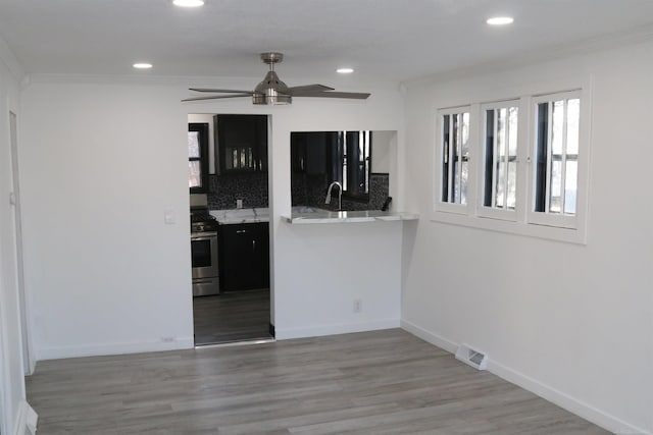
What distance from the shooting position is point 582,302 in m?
3.96

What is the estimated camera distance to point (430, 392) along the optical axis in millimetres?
4438

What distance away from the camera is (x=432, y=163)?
5480 mm

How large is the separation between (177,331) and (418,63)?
305cm

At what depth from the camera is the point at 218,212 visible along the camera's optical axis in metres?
7.84

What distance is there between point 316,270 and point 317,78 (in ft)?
5.75

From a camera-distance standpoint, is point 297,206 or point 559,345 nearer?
point 559,345

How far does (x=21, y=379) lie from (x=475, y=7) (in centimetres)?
348

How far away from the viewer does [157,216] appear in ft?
17.4

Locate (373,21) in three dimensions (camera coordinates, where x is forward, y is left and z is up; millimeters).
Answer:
(3115, -238, 982)

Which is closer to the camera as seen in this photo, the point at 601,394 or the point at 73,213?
the point at 601,394

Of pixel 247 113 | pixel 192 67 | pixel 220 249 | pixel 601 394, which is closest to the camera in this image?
pixel 601 394

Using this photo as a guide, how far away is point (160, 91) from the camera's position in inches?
205

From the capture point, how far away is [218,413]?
4.09 m

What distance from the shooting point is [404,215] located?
5.74 m

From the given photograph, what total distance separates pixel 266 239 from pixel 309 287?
75.5 inches

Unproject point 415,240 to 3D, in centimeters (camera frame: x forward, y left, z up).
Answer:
(580, -83, -22)

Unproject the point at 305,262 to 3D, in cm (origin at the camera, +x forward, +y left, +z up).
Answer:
(576, 19, -42)

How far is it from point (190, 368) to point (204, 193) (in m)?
3.22

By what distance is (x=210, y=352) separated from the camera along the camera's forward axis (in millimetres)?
5352

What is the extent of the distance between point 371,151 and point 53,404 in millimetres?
3856

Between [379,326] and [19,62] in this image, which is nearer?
[19,62]

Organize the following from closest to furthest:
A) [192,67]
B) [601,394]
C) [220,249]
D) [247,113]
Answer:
[601,394], [192,67], [247,113], [220,249]
